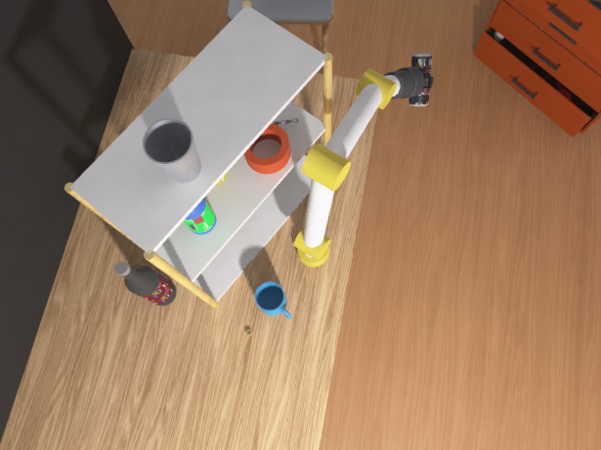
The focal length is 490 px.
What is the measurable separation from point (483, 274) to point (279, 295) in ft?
3.742

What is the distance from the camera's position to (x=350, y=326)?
6.832 ft

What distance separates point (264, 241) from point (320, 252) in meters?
0.206

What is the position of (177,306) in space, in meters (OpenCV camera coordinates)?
(-0.347, 0.228, 1.370)

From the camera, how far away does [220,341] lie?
133.2 cm

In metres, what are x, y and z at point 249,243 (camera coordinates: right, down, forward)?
(-0.146, 0.053, 1.406)

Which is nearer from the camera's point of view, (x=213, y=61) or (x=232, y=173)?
(x=213, y=61)

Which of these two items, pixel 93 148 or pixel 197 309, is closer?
pixel 197 309

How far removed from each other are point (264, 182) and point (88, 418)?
79.2 cm

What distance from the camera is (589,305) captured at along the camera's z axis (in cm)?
206.2

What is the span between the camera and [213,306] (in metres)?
1.336

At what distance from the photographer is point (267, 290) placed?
136.7 cm

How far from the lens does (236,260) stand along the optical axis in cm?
139.2

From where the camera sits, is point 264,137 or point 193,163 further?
point 264,137

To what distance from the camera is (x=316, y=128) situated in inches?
47.93

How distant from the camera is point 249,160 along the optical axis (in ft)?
3.758

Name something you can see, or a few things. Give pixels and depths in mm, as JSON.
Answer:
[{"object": "cup", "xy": [171, 146], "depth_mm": 885}, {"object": "mug", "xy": [272, 299], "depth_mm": 1358}, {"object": "bottle", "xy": [147, 283], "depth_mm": 1186}]

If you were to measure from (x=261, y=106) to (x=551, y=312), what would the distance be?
66.66 inches
